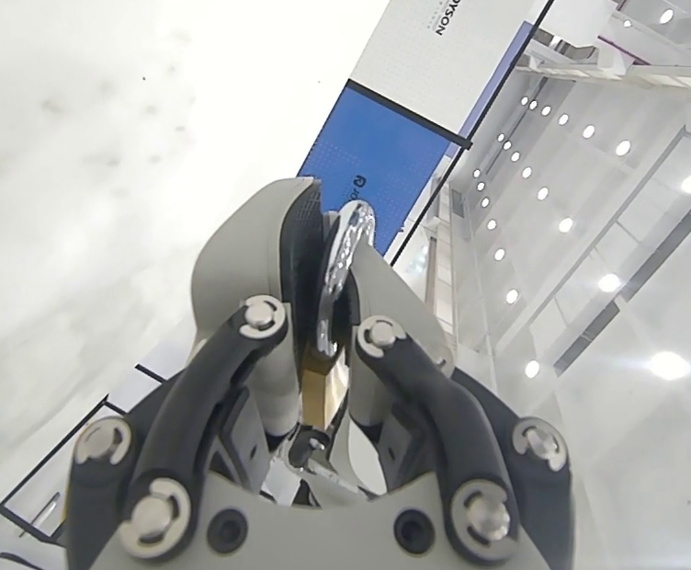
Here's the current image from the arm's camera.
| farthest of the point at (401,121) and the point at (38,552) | the point at (401,121) |
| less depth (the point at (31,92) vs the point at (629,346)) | the point at (31,92) |
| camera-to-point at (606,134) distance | 26 feet |
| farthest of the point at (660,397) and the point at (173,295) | the point at (660,397) |
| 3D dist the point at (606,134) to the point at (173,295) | 31 feet |
